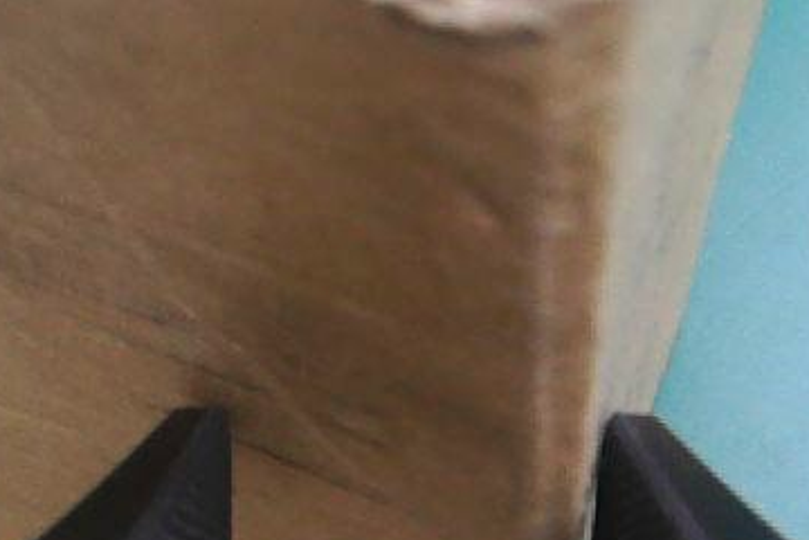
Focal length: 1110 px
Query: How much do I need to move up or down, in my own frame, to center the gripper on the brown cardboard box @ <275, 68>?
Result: Up: 5.3 centimeters
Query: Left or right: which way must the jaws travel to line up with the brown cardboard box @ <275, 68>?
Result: Left
